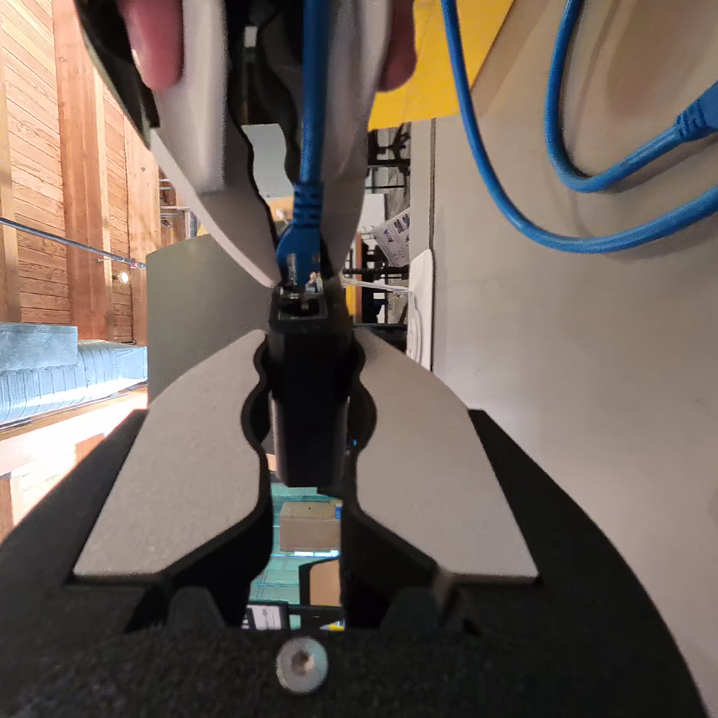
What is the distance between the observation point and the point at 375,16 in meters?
0.11

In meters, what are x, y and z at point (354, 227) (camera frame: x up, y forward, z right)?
(0.040, 0.132, -0.002)

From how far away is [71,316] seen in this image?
154.63 inches

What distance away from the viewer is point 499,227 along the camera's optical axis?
30.4 centimetres

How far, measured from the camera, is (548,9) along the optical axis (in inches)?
9.26

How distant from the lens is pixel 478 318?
0.34 m

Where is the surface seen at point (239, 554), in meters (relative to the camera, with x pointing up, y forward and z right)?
(-0.032, 0.067, -0.020)

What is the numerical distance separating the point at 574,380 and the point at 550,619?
165 millimetres

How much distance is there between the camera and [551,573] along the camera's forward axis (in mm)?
65

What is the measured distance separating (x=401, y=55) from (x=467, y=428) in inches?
4.05

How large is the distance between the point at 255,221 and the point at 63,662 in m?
0.11

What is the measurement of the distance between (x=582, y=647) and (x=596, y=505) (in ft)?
0.49

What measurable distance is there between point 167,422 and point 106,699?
5.1cm

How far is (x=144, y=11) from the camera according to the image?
0.309 feet

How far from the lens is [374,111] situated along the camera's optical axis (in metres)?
0.36

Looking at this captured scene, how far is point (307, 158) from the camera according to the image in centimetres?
11.2

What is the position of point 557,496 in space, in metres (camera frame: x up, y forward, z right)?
(-0.024, 0.078, 0.033)

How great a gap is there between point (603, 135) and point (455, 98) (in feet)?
0.71
